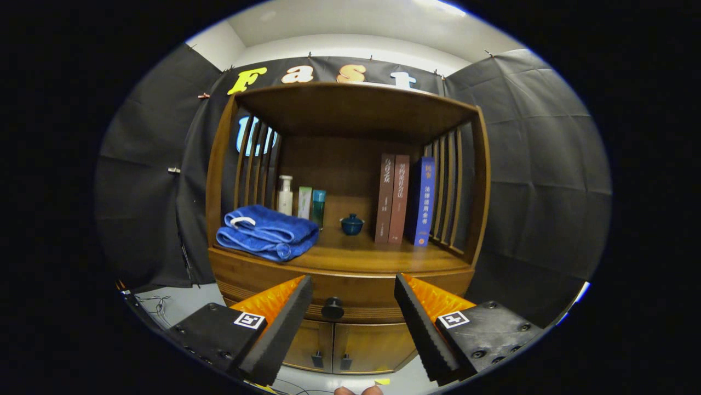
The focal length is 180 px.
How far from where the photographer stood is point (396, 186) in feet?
1.511

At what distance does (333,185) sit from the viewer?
0.621 m

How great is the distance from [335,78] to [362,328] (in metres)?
1.430

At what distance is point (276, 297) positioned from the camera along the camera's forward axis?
0.098 metres

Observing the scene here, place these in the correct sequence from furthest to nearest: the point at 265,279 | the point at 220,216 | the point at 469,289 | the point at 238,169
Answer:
1. the point at 469,289
2. the point at 238,169
3. the point at 220,216
4. the point at 265,279

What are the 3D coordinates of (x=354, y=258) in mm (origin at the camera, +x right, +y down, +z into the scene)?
(-1, 121, 338)

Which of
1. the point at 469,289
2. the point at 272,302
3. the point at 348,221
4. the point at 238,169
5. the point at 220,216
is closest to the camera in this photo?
the point at 272,302

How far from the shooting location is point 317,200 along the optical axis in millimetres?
513

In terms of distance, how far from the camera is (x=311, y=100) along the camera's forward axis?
326 mm

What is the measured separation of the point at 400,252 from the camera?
39.1cm

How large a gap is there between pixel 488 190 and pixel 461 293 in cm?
23.6

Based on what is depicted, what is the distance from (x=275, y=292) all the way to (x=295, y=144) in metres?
0.623

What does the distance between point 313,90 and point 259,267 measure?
39.6 cm

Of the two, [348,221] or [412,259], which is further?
[348,221]

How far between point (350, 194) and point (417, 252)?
0.332 metres

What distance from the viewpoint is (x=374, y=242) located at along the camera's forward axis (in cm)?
46.1

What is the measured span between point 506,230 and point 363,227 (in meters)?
0.655

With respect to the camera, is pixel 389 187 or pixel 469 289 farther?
pixel 469 289

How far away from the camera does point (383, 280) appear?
26.8cm

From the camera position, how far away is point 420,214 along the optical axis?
444mm

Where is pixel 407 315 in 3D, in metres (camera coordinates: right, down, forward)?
(0.036, 0.087, 0.097)

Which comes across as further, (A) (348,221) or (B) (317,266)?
(A) (348,221)

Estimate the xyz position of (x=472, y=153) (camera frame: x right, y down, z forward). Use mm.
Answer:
(656, -330, 811)
